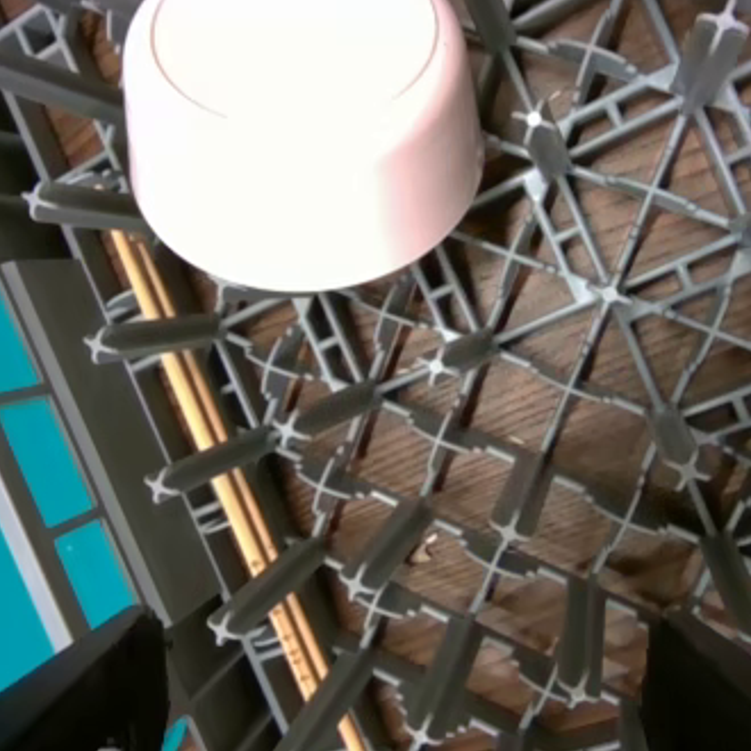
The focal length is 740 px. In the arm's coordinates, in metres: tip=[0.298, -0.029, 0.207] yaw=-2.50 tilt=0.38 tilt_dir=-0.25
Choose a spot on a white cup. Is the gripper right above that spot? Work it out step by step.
White cup: pixel (306, 130)
Where the gripper would land: (534, 397)
Error right in the picture ~ -0.052 m
Error up in the picture ~ 0.085 m
Picture right, in the arm's axes = (cos(yaw), sin(yaw)) = (cos(-2.50), sin(-2.50)) = (-0.801, -0.598)
Picture up, in the arm's axes = (-sin(yaw), cos(yaw)) = (0.598, -0.801)
Move = error right * picture right + error up * picture up = -0.052 * (-0.801, -0.598) + 0.085 * (0.598, -0.801) = (0.092, -0.037) m
New position = tip + move = (0.298, -0.029) + (0.092, -0.037) = (0.390, -0.066) m
Length of the move = sqrt(0.092**2 + (-0.037)**2) = 0.099 m
Lined up (within 0.02 m)? 0.099 >= 0.02, so no
